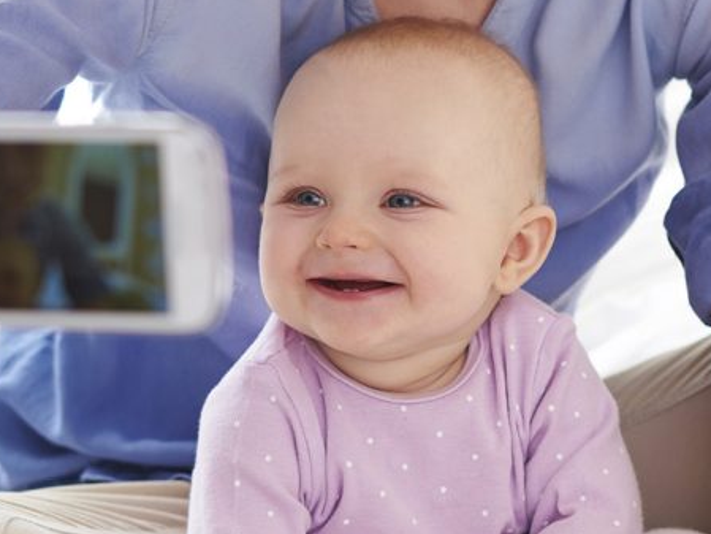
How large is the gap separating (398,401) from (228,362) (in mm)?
194

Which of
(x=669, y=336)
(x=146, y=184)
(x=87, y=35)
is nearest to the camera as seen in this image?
(x=146, y=184)

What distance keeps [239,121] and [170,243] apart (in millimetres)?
417

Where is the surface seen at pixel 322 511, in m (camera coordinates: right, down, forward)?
(-0.02, 0.13, 1.00)

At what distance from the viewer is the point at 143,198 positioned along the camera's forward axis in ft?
2.22

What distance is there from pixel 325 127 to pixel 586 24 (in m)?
0.20

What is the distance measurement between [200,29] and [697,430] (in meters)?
0.37

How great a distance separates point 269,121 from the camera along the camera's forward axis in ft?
3.60

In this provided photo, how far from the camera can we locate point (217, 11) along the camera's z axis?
41.8 inches

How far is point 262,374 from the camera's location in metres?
1.00

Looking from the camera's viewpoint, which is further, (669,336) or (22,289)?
(669,336)

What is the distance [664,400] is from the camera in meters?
1.14

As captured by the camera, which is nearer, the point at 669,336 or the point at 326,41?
the point at 326,41

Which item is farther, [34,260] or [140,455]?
[140,455]

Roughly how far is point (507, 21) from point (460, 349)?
197mm

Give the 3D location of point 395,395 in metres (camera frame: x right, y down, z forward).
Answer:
(0.02, 0.07, 1.02)

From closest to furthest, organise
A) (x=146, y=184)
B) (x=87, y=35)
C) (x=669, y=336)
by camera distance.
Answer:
(x=146, y=184) < (x=87, y=35) < (x=669, y=336)

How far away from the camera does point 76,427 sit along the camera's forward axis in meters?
1.18

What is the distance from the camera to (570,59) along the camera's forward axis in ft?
3.68

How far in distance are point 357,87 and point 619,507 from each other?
0.26m

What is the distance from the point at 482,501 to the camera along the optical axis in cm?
102

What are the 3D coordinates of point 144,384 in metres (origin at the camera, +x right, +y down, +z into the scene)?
(-0.13, 0.07, 1.19)

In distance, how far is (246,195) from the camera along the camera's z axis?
3.72ft
